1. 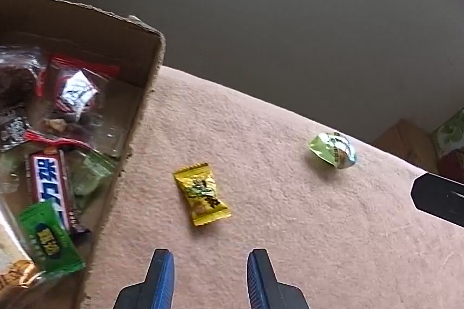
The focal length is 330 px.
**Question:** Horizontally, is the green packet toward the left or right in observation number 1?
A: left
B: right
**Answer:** A: left

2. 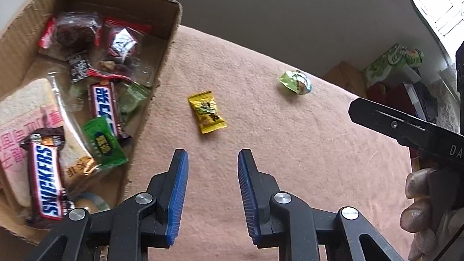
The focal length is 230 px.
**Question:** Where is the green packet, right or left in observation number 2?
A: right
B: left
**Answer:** B: left

